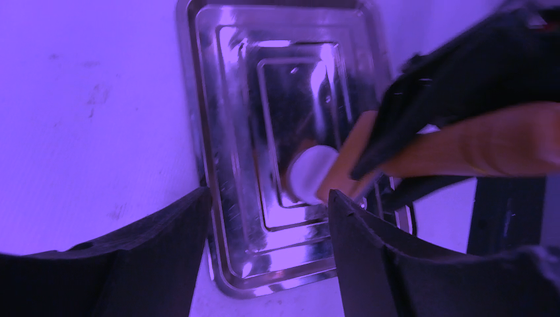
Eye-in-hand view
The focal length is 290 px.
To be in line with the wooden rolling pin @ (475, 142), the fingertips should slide 3.8 inches to the right.
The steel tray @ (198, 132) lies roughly 7.5 inches from the fingertips.
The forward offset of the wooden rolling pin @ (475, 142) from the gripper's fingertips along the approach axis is 0.4 inches.
